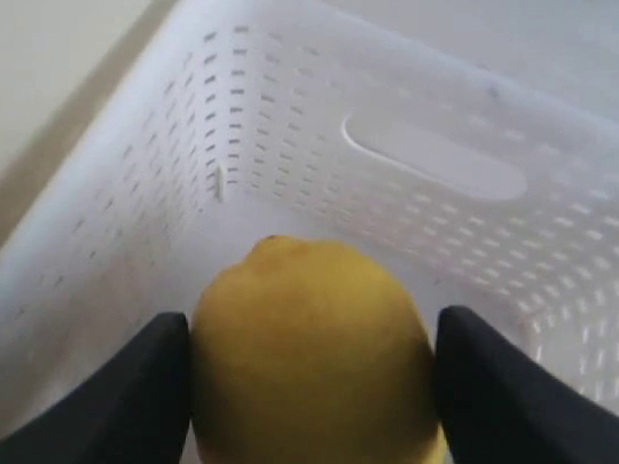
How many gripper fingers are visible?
There are two gripper fingers visible.
Out of the point at (542, 331) and the point at (407, 112), which one is the farther away?
The point at (542, 331)
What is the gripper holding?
A rounded yellow object, like a fruit
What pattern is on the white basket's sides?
Rows of small holes
What's the extra depth of the lemon at (314, 366) beyond the point at (514, 401)? [inches]
About 0.9 inches
